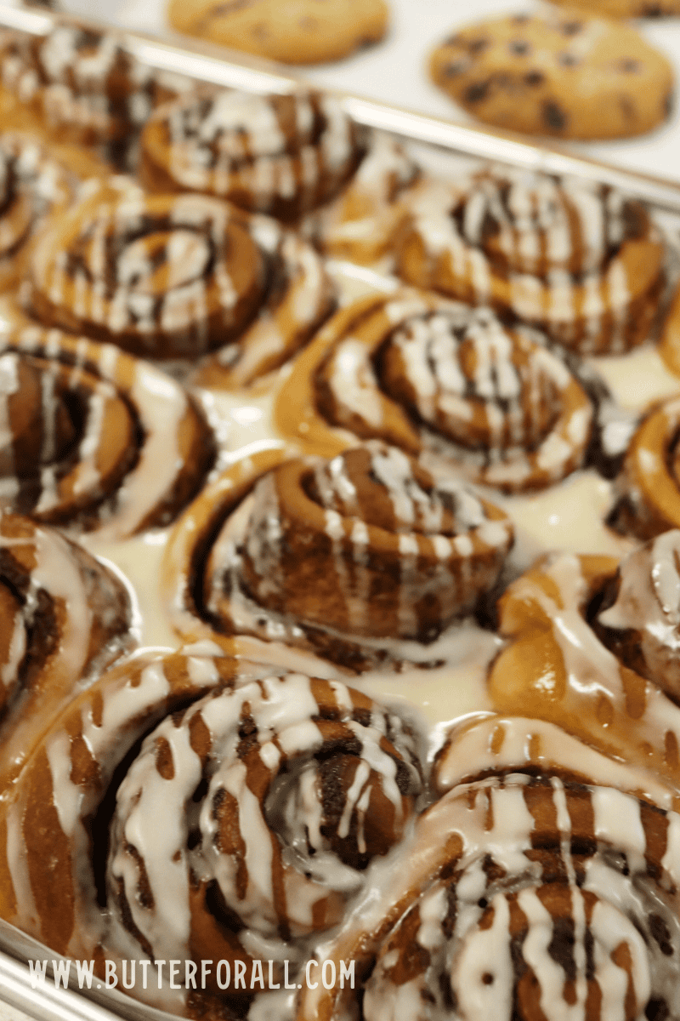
**Question:** I'd like the real length of the cinnamon roll @ 333,556, please. Answer in a sentence.
**Answer:** At its longest, the cinnamon roll @ 333,556 measures roughly 9.3 cm.

**Question:** Find the depth of the cinnamon roll @ 333,556. Answer in a sentence.
**Answer:** The cinnamon roll @ 333,556 lies at roughly 36.4 cm from the camera.

